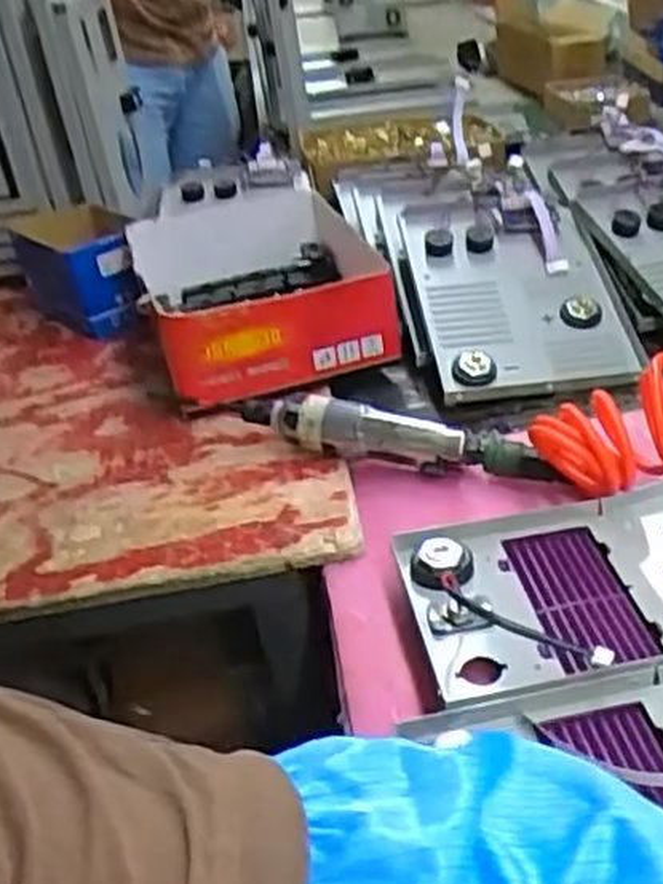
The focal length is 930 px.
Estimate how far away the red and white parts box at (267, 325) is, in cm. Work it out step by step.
Opposite edges: (153, 321), (384, 258)
Actual size ≈ 23.0 cm
Size in pixels = √((384 − 153)² + (321 − 258)²) = 239 px
Depth = focal length × actual size / size in pixels = 930 × 23.0 / 239 = 89.5 cm
